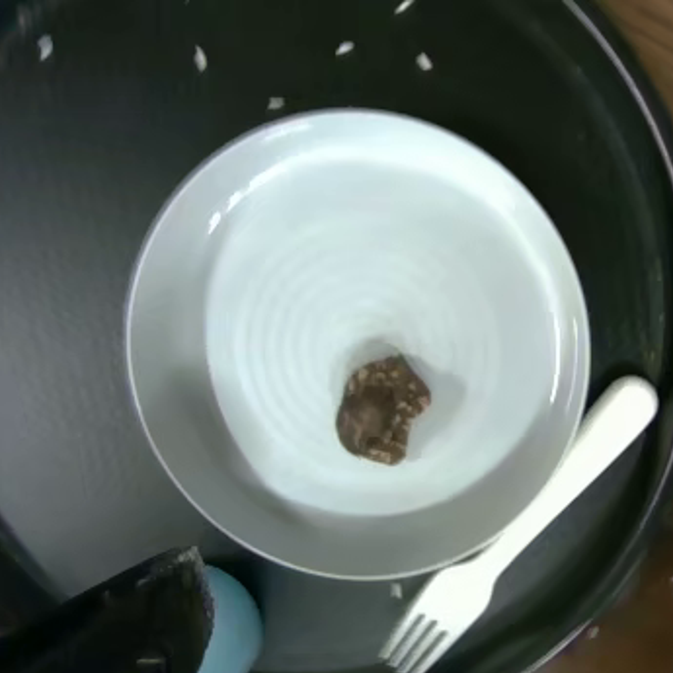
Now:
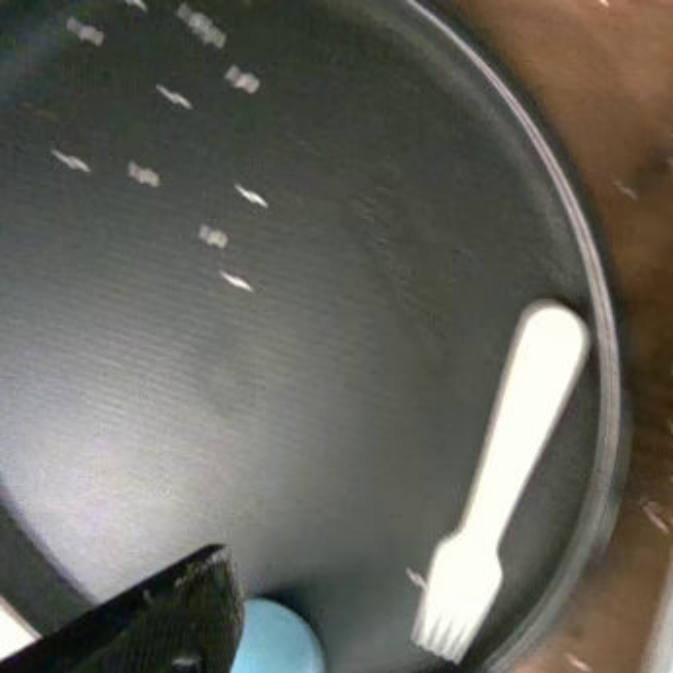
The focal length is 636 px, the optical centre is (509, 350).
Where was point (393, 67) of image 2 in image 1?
[582, 111]
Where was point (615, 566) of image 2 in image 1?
[625, 627]
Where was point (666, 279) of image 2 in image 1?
out of view
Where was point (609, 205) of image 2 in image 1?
out of view
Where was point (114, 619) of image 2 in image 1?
on the gripper
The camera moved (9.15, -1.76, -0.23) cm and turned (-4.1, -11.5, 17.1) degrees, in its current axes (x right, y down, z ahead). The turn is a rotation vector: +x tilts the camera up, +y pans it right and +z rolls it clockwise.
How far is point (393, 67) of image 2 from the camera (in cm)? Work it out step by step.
In image 1: (582, 111)
Lens distortion: small
Corrected for the turn = (582, 111) rotated by (4.1, 11.5, -17.1) degrees = (632, 18)
Parallax in x = 632 − 393 = 239 px
Pixels from centre = 632 − 509 = 123 px
Depth = (focal length × move right − pixels from centre × move ahead) / parallax = (636 × 9.15 − 123 × (-0.23)) / 239 = (5819.4 − (-28.29)) / 239 = 5847.69 / 239 = 24.5 cm
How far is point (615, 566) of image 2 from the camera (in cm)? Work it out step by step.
In image 1: (625, 627)
Lens distortion: small
Corrected for the turn = (625, 627) rotated by (4.1, 11.5, -17.1) degrees = (832, 525)
Parallax in x = 832 − 615 = 217 px
Pixels from centre = 832 − 509 = 323 px
Depth = (focal length × move right − pixels from centre × move ahead) / parallax = (636 × 9.15 − 323 × (-0.23)) / 217 = (5819.4 − (-74.29)) / 217 = 5893.69 / 217 = 27.2 cm
